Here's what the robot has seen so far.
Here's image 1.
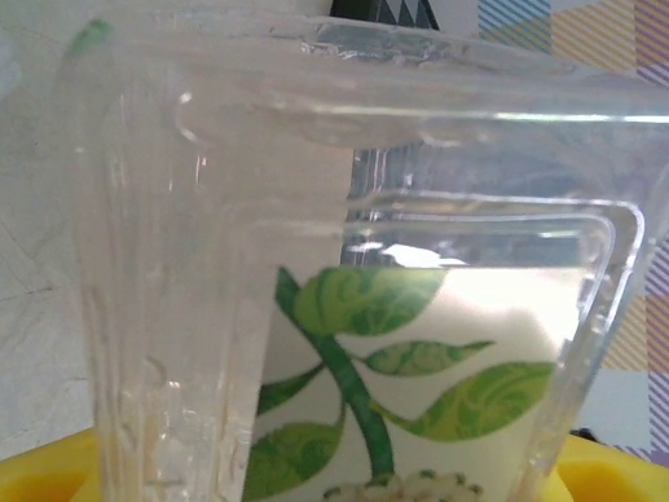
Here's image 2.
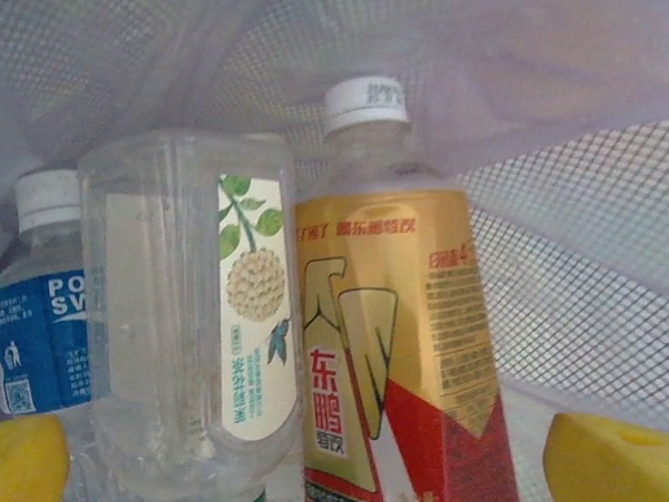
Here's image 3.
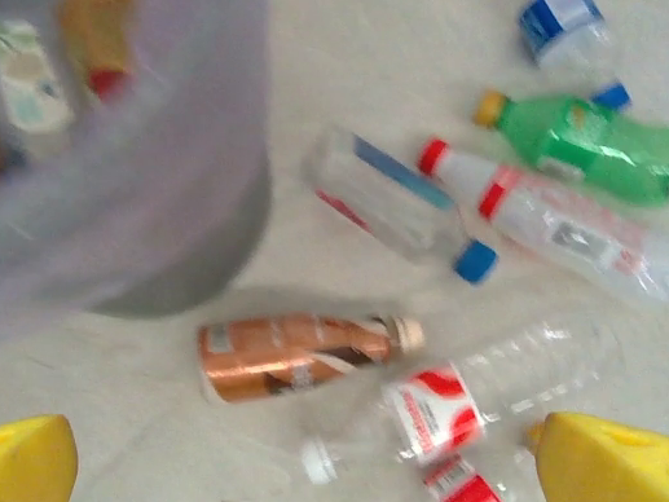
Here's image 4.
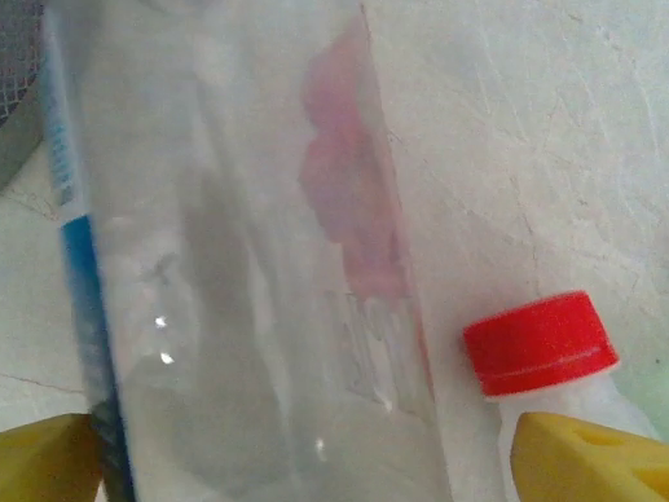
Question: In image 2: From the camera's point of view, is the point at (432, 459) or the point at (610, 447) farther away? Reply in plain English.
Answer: Given the point at (610, 447) and the point at (432, 459), the farther one from the lens is the point at (432, 459).

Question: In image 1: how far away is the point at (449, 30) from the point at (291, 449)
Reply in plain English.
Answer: Measured point to point, the point at (291, 449) and the point at (449, 30) are 75.1 cm apart.

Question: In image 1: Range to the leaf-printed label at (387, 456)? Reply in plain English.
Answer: The distance from the camera to the leaf-printed label at (387, 456) comes out to 6.1 cm.

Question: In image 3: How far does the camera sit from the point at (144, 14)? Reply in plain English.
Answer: The z-distance from the camera to the point at (144, 14) is 15.4 cm.

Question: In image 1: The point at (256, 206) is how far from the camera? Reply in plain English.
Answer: The point at (256, 206) sits 5.6 cm from the camera.

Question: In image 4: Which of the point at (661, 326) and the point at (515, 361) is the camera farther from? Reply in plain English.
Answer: In terms of distance to the camera, between the point at (661, 326) and the point at (515, 361) the larger belongs to the point at (661, 326).

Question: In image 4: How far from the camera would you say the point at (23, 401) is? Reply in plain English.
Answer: The z-distance from the camera to the point at (23, 401) is 11.7 cm.

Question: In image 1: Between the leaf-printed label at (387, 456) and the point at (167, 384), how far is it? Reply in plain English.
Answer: The actual distance between the point at (167, 384) and the leaf-printed label at (387, 456) is close to 2.8 cm.

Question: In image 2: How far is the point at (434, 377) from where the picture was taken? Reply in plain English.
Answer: The estimated depth of the point at (434, 377) from the camera is 15.6 cm.

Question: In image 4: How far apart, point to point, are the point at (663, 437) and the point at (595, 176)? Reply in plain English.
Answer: A string stretched from the point at (663, 437) to the point at (595, 176) would measure 7.3 cm.

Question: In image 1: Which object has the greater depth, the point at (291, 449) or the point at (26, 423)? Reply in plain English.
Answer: Of the point at (291, 449) and the point at (26, 423), the more distant from the viewpoint is the point at (26, 423).

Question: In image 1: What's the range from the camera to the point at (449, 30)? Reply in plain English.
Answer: The photo places the point at (449, 30) at a depth of 71.3 cm.

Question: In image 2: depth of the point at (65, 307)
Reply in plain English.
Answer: The point at (65, 307) lies at roughly 17.7 cm from the camera.

